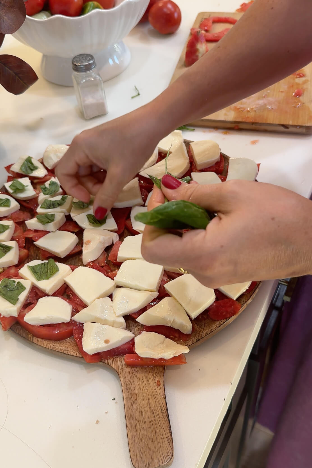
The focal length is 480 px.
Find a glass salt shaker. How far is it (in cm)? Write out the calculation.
Position in the image: (88, 86)
Opposite edges: (80, 54), (95, 116)
Apparent size = √((95 - 80)² + (116 - 54)²) = 64 px
Physical size ≈ 9.8 cm
Distance = focal length × physical size / apparent size = 480 × 9.8 / 64 = 73.5 cm
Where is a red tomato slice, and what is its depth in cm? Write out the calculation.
Position in the image: (153, 362)
Opposite edges: (124, 360), (185, 360)
Apparent size = 185 - 124 = 61 px
Physical size ≈ 6.2 cm
Distance = focal length × physical size / apparent size = 480 × 6.2 / 61 = 48.8 cm
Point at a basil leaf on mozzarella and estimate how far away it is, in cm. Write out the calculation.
Position in the image: (44, 270)
Opposite edges: (32, 273), (57, 266)
Apparent size = √((57 - 32)² + (273 - 266)²) = 26 px
Physical size ≈ 3.0 cm
Distance = focal length × physical size / apparent size = 480 × 3.0 / 26 = 55.4 cm
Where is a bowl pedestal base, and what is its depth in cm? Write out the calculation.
Position in the image: (103, 60)
Opposite edges: (42, 72), (130, 57)
Apparent size = √((130 - 42)² + (72 - 57)²) = 89 px
Physical size ≈ 15.1 cm
Distance = focal length × physical size / apparent size = 480 × 15.1 / 89 = 81.4 cm
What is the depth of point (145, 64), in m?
0.855
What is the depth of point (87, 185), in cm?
59.4
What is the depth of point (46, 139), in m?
0.744
